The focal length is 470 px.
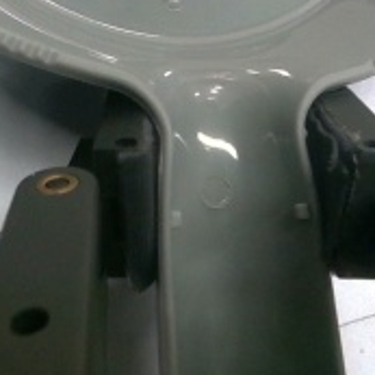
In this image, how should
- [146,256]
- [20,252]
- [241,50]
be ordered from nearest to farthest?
[20,252] < [146,256] < [241,50]

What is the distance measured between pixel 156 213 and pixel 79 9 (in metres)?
0.051

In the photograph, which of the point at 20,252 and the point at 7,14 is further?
the point at 7,14

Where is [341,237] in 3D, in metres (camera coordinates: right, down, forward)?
(0.027, 0.009, 0.083)

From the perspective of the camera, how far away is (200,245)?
86 mm

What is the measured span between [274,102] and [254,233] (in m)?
0.028

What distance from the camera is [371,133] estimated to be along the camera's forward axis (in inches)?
3.24

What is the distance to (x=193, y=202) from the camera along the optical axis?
0.291 feet

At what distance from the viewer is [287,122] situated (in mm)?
93

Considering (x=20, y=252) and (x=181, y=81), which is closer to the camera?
(x=20, y=252)

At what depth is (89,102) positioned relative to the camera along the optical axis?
102mm

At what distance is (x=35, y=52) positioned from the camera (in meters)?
0.080

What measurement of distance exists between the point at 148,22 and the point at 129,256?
5.5cm

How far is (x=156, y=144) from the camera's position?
0.088m

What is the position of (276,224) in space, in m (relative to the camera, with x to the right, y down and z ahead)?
(0.017, 0.007, 0.088)

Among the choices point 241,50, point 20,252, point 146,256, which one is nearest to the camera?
point 20,252

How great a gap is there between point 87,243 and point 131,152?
0.063ft

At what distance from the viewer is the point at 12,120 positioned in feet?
0.338

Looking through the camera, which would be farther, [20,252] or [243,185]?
[243,185]

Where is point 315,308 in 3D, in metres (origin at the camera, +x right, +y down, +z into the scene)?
(0.022, 0.021, 0.082)

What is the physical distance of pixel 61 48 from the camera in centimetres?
8.6

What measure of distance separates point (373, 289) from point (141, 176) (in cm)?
7.5
